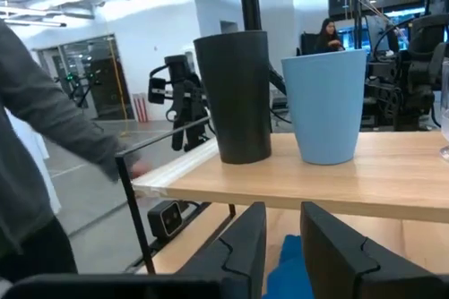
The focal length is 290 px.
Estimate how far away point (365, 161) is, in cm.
27.8
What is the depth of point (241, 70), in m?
0.27
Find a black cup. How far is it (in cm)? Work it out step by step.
Position in the image: (232, 58)
Edges: (230, 33), (244, 163)
Apparent span = √((244 − 230)² + (163 − 33)²) = 131 px
Physical span ≈ 12.7 cm
Depth = focal length × physical span ÷ apparent span = 290 × 12.7 ÷ 131 = 28.1 cm
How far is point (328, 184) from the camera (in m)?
0.24
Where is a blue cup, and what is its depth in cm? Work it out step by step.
Position in the image: (324, 76)
Edges: (323, 54), (337, 163)
Apparent span = √((337 − 323)² + (163 − 54)²) = 110 px
Physical span ≈ 10.1 cm
Depth = focal length × physical span ÷ apparent span = 290 × 10.1 ÷ 110 = 26.6 cm
